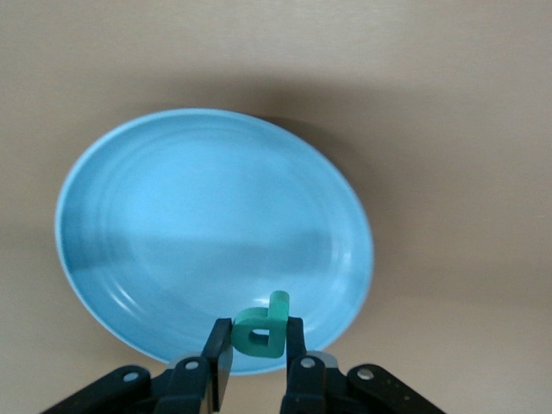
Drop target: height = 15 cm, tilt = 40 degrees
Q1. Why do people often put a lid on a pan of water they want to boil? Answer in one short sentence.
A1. A lid keeps heat in, so the water boils sooner.

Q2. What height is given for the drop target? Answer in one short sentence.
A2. The height given is 15 cm.

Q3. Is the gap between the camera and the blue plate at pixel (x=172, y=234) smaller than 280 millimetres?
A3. yes

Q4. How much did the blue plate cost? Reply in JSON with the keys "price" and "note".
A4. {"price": null, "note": "The photo can't show what the plate cost."}

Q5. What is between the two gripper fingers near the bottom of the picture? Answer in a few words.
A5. A green letter-shaped piece

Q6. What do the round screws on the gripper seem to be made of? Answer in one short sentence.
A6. They seem to be made of metal.

